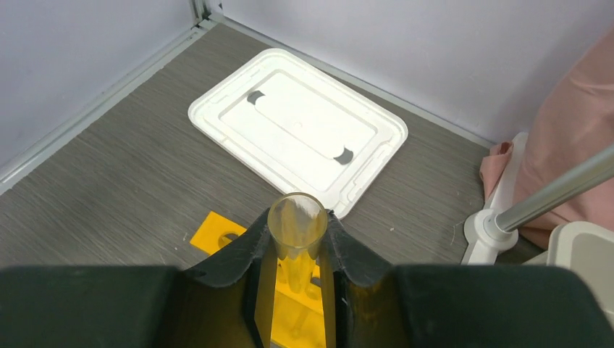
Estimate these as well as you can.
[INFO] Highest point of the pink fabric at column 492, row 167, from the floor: 4.6 cm.
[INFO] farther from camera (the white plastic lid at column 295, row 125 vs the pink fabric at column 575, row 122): The white plastic lid.
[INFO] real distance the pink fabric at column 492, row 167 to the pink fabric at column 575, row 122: 13.9 cm.
